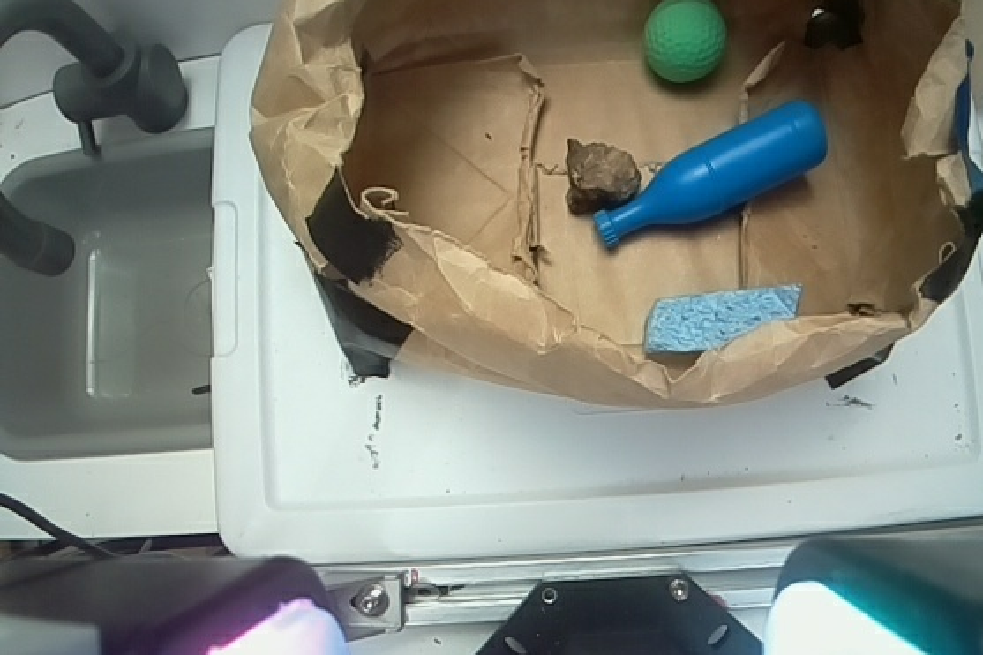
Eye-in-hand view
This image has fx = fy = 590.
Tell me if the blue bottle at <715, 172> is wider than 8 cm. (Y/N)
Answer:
N
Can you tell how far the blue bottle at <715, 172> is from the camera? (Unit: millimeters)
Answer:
roughly 262 mm
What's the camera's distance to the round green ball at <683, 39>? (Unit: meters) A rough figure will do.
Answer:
roughly 0.27 m
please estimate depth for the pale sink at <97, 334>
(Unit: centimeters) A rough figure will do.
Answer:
roughly 38 cm
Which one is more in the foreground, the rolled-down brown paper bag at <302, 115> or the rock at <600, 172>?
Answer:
the rolled-down brown paper bag
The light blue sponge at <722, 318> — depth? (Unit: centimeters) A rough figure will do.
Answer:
roughly 26 cm
